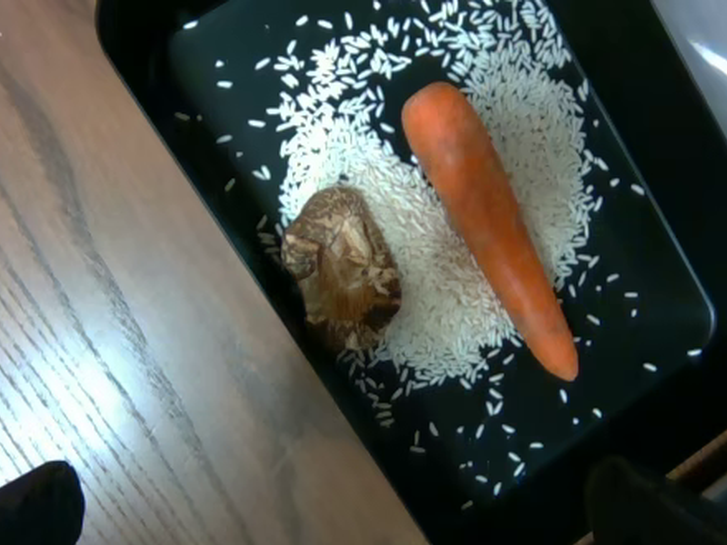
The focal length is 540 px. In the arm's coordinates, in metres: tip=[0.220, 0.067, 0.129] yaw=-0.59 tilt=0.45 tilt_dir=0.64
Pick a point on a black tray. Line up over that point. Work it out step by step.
Black tray: pixel (698, 256)
Going straight down, the gripper lands at: (283, 364)
Error right in the image ≈ 0.193 m
Error up in the image ≈ 0.049 m
Image right, in the arm's axes = (cos(yaw), sin(yaw)) = (cos(-0.59), sin(-0.59)) = (0.831, -0.556)
Image up, in the arm's axes = (-sin(yaw), cos(yaw)) = (0.556, 0.831)
Move = error right × image right + error up × image up = 0.193 × (0.831, -0.556) + 0.049 × (0.556, 0.831) = (0.188, -0.067) m
Target = tip + move = (0.220, 0.067) + (0.188, -0.067) = (0.408, 0.000) m
Length of the move = √(0.188² + (-0.067)²) = 0.200 m
Lined up to begin with (within 0.02 m)? 0.200 ≥ 0.02, so no
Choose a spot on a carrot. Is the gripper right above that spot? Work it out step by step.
Carrot: pixel (448, 134)
Going straight down, the gripper lands at: (283, 364)
Error right in the image ≈ 0.061 m
Error up in the image ≈ 0.094 m
Image right, in the arm's axes = (cos(yaw), sin(yaw)) = (cos(-0.59), sin(-0.59)) = (0.831, -0.556)
Image up, in the arm's axes = (-sin(yaw), cos(yaw)) = (0.556, 0.831)
Move = error right × image right + error up × image up = 0.061 × (0.831, -0.556) + 0.094 × (0.556, 0.831) = (0.103, 0.044) m
Target = tip + move = (0.220, 0.067) + (0.103, 0.044) = (0.323, 0.111) m
Length of the move = √(0.103² + 0.044²) = 0.112 m
Lined up (within 0.02 m)? 0.112 ≥ 0.02, so no
